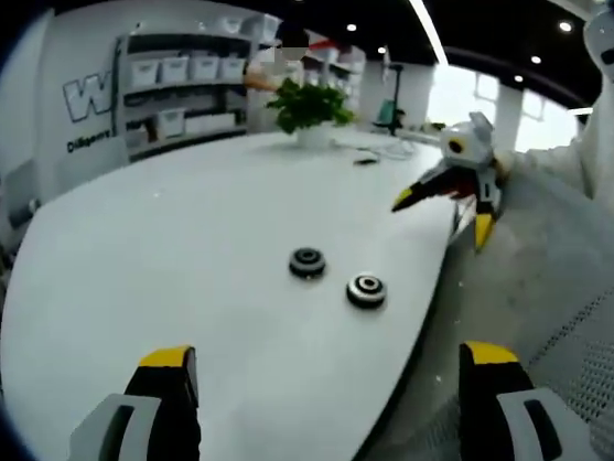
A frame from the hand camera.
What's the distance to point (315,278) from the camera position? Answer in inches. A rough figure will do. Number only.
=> 11
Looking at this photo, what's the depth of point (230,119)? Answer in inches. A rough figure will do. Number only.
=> 98
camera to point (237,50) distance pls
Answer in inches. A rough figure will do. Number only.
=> 82
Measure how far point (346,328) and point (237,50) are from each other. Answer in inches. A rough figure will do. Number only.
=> 120
